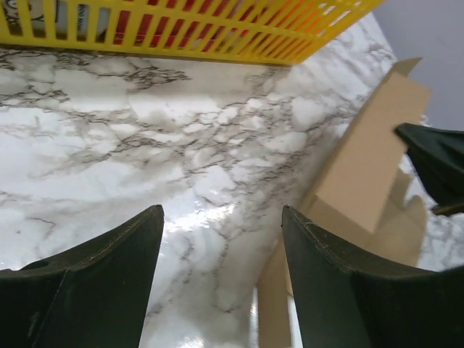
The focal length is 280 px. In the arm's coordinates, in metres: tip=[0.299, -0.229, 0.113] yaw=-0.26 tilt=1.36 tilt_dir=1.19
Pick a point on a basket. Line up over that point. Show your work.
Basket: at (274, 32)
Where the gripper would land: (164, 248)
Error right in the image ≈ 0.072 m
Error up in the image ≈ 0.222 m
Image right, in the arm's axes = (cos(yaw), sin(yaw)) = (cos(-0.26), sin(-0.26)) = (0.966, -0.257)
Image up, in the arm's axes = (-sin(yaw), cos(yaw)) = (0.257, 0.966)
Move = error right * image right + error up * image up = 0.072 * (0.966, -0.257) + 0.222 * (0.257, 0.966) = (0.127, 0.196) m
New position = tip + move = (0.299, -0.229) + (0.127, 0.196) = (0.426, -0.033) m
Length of the move = sqrt(0.127^2 + 0.196^2) = 0.234 m
Lined up to begin with (within 0.02 m)? 0.234 >= 0.02, so no
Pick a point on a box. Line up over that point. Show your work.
Box: at (355, 197)
Where the gripper would land: (164, 248)
Error right in the image ≈ 0.113 m
Error up in the image ≈ 0.031 m
Image right, in the arm's axes = (cos(yaw), sin(yaw)) = (cos(-0.26), sin(-0.26)) = (0.966, -0.257)
Image up, in the arm's axes = (-sin(yaw), cos(yaw)) = (0.257, 0.966)
Move = error right * image right + error up * image up = 0.113 * (0.966, -0.257) + 0.031 * (0.257, 0.966) = (0.117, 0.001) m
New position = tip + move = (0.299, -0.229) + (0.117, 0.001) = (0.416, -0.228) m
Length of the move = sqrt(0.117^2 + 0.001^2) = 0.117 m
Lined up to begin with (within 0.02 m)? 0.117 >= 0.02, so no
